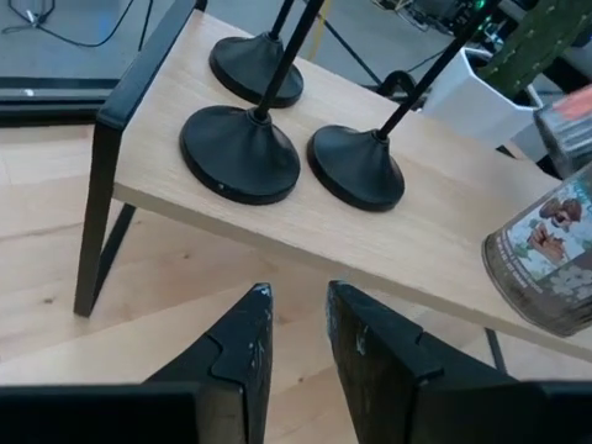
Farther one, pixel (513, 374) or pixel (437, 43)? Pixel (437, 43)
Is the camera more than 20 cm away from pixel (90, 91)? Yep
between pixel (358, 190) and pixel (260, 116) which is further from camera Pixel (358, 190)
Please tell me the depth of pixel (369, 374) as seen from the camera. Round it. 8 cm
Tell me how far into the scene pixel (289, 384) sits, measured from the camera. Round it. 32 cm
